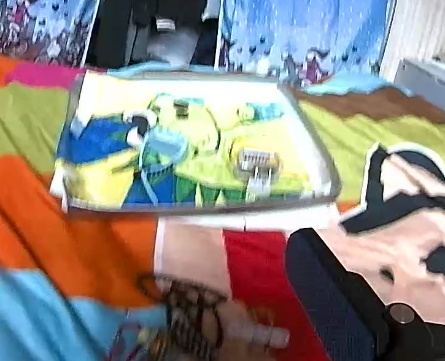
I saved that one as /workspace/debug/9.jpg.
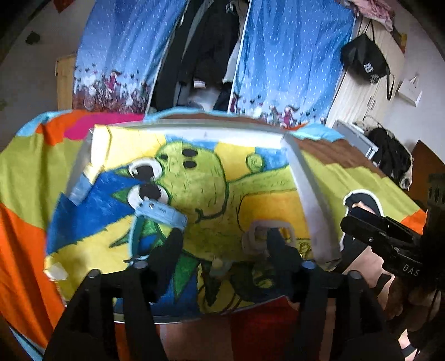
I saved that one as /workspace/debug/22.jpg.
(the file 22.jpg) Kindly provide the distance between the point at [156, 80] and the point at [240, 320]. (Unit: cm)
Close to 103.1 cm.

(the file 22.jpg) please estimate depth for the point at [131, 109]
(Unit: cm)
It's about 79.0 cm away.

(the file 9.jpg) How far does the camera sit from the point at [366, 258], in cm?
It's roughly 47.1 cm from the lens.

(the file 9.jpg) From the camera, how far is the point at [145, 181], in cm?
The camera is 45.0 cm from the point at [145, 181].

